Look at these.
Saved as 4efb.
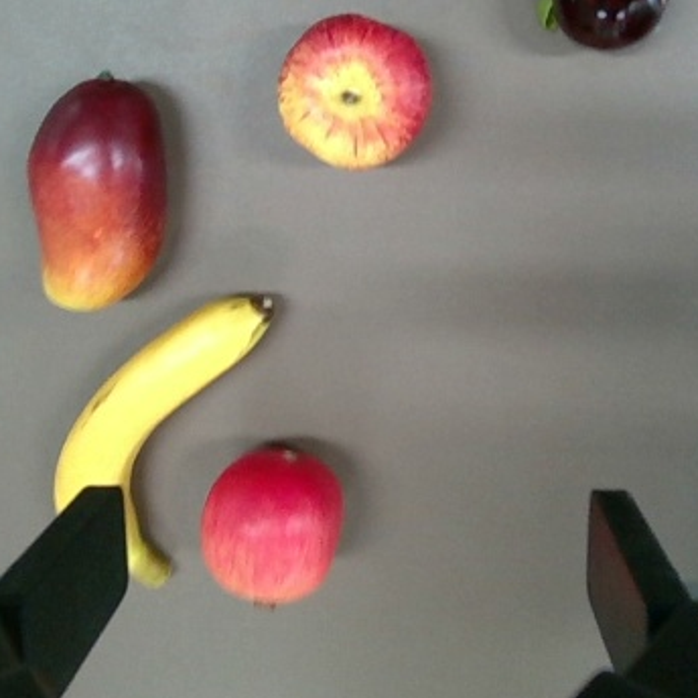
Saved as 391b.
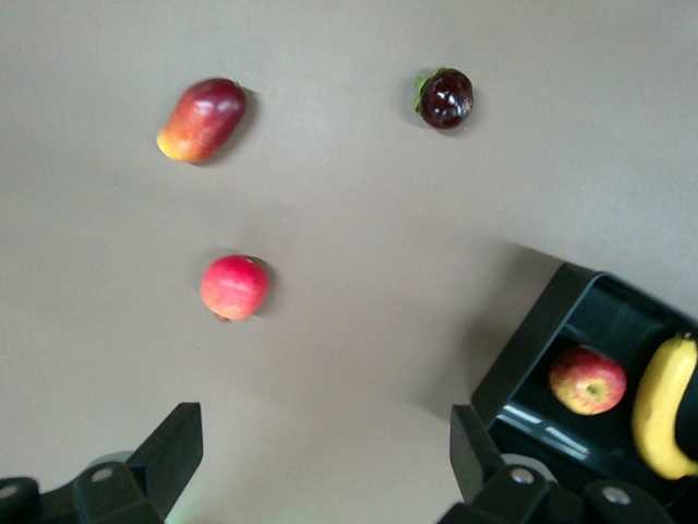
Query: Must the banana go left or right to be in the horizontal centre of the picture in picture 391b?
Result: left
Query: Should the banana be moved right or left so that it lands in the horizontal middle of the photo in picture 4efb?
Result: right
